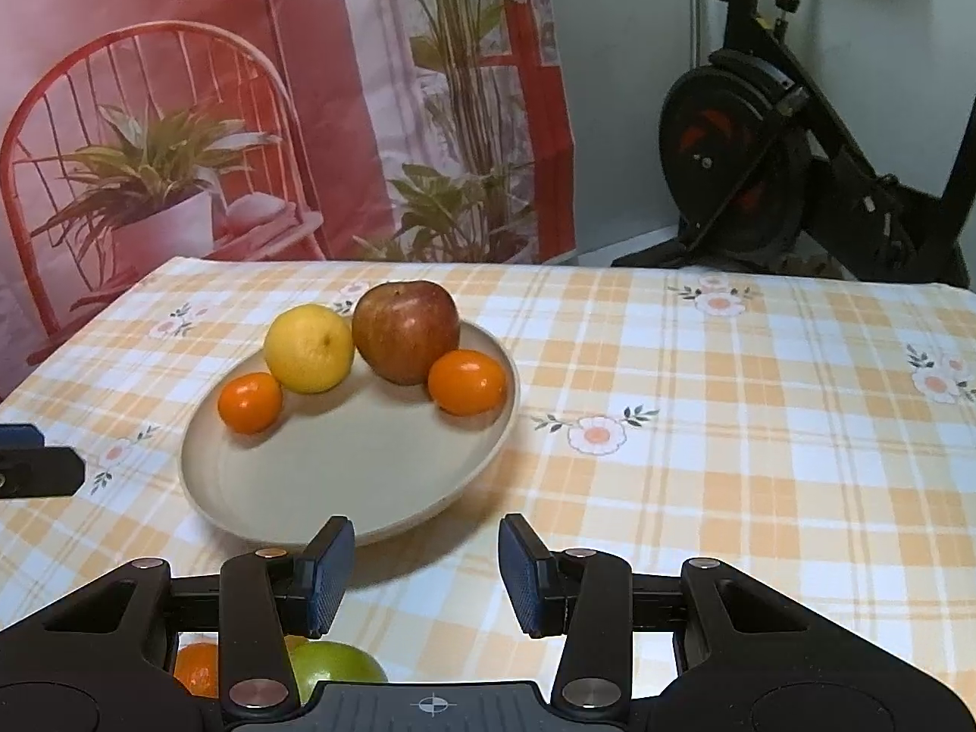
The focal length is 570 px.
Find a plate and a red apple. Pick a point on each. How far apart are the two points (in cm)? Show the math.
Plate: at (370, 452), depth: about 31.3 cm
Red apple: at (404, 325), depth: about 31.8 cm
Offset across the image: about 7.3 cm
Depth offset = 31.8 - 31.3 = 0.5 cm
Total distance = sqrt(offset across the image^2 + depth offset^2) = sqrt(7.3^2 + 0.5^2) = 7.3 cm
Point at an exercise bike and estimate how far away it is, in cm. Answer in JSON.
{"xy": [761, 164], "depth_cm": 99.8}
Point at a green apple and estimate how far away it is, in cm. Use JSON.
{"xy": [315, 660], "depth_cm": 17.7}
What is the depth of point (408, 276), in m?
0.49
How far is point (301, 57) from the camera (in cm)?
65.9
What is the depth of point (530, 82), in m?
0.86
